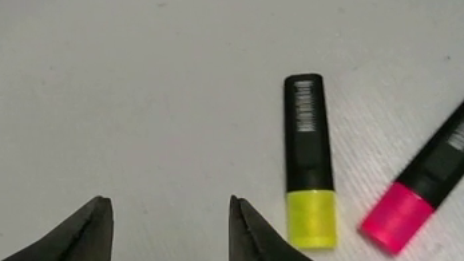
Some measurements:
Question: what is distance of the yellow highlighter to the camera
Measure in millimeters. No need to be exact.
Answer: 295 millimetres.

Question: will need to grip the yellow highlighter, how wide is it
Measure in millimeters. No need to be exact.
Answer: 25 millimetres.

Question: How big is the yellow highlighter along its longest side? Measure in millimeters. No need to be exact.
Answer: 104 millimetres.

